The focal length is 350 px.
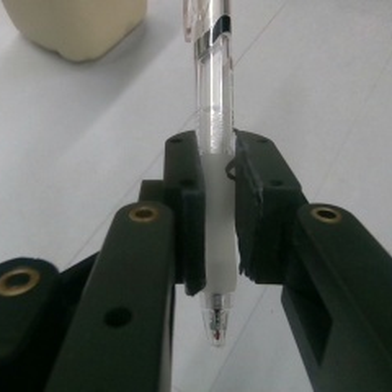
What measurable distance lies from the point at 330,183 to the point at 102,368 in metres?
0.190

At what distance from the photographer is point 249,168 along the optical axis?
9.4cm

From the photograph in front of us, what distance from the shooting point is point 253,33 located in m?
0.268

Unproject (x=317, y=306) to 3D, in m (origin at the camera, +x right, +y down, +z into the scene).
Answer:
(0.026, 0.024, 0.077)

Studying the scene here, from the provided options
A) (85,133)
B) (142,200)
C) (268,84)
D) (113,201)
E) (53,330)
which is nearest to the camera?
(53,330)

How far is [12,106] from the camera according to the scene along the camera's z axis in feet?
0.753

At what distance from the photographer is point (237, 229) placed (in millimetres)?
103

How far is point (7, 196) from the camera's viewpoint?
19.9 centimetres

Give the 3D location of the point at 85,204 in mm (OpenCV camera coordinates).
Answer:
(-62, 5, 198)

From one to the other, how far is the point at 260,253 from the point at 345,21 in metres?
0.261

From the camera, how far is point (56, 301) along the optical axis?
63 millimetres

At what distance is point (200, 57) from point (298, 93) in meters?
0.155

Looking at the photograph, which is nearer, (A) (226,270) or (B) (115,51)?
(A) (226,270)

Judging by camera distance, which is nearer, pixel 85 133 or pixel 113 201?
pixel 113 201

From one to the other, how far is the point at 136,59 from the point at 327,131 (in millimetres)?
141

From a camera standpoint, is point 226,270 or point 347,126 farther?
point 347,126

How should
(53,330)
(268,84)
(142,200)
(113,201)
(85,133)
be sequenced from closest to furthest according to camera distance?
(53,330) < (142,200) < (113,201) < (85,133) < (268,84)

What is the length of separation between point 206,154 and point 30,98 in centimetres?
17.8

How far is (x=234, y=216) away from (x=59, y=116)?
166 millimetres

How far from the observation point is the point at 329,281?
0.064 metres

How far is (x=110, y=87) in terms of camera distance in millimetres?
239

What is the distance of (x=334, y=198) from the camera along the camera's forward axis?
0.671 ft

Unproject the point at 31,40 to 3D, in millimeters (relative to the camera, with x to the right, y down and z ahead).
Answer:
(-116, -110, 246)
